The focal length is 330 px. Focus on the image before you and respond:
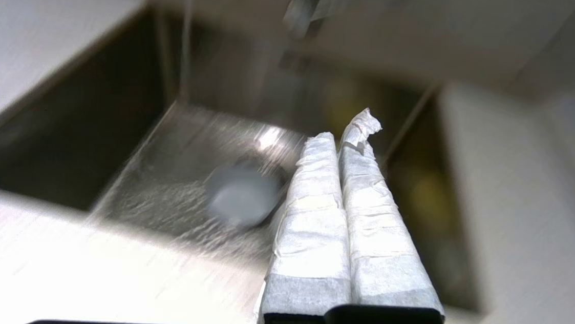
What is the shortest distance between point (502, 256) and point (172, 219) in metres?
0.467

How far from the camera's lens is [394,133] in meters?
0.642

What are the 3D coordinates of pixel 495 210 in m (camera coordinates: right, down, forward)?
(0.253, 0.059, 0.387)

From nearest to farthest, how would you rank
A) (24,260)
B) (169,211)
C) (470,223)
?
(24,260)
(470,223)
(169,211)

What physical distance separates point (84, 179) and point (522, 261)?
22.50 inches

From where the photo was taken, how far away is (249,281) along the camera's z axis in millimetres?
272

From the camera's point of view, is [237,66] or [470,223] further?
[237,66]

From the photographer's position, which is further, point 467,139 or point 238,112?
point 238,112

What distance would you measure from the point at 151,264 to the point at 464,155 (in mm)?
413

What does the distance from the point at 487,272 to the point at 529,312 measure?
0.048 metres

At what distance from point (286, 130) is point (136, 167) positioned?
29.2cm

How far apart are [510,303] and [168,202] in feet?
1.634

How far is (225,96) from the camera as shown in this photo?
66.1 centimetres

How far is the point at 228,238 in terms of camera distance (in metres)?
0.544

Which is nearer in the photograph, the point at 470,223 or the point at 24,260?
the point at 24,260

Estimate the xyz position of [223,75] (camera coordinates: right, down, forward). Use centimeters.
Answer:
(-12.1, -16.5, 63.5)

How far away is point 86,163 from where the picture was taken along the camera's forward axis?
0.482m

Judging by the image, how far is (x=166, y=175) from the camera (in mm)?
601

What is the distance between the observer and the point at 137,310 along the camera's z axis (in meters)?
0.242

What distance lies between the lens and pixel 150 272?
0.858ft

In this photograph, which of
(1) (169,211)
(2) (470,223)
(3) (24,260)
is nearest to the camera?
(3) (24,260)

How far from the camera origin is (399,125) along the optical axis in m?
0.628

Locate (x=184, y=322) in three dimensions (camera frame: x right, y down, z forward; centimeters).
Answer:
(-7.6, 11.8, 24.5)
